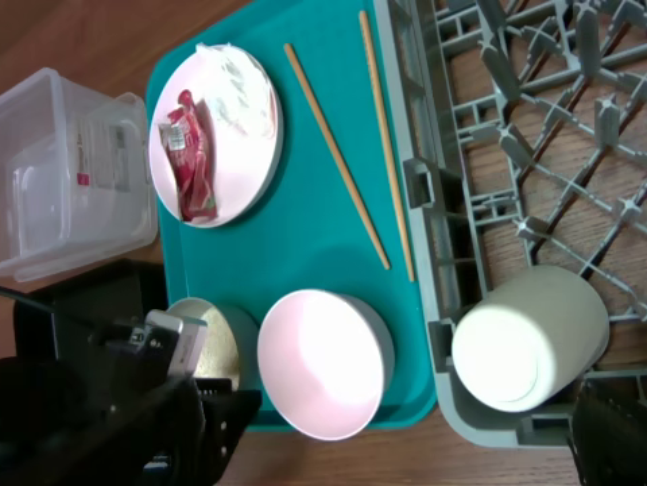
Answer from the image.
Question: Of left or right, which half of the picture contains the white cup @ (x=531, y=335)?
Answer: right

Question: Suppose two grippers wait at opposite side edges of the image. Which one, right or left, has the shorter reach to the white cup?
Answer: right

